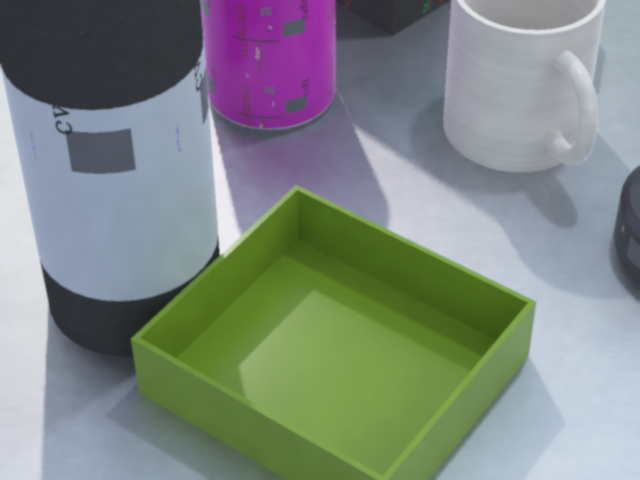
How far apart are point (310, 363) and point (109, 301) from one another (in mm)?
100

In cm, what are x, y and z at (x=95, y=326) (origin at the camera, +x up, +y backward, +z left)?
(-4.1, -70.8, 10.7)

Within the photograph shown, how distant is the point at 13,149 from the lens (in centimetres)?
82.9

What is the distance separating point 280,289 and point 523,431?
5.67 inches

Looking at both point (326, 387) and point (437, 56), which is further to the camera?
point (437, 56)

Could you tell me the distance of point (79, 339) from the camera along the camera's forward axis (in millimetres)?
721

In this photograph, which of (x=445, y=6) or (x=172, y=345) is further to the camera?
(x=445, y=6)

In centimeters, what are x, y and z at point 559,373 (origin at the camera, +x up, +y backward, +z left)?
(-6.4, -71.1, -11.5)

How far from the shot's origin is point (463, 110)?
0.803 meters

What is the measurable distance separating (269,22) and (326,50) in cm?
4.8

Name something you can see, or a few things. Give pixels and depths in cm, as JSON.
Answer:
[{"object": "tray", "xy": [334, 347], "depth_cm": 71.9}]

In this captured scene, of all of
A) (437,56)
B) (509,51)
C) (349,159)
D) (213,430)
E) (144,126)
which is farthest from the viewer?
(437,56)

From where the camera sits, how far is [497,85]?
0.775 m

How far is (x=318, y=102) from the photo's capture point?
2.738ft

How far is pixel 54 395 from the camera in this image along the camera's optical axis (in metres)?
0.703

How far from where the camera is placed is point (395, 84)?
2.845 ft

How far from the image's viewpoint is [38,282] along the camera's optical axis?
75.6cm

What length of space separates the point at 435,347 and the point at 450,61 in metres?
0.169
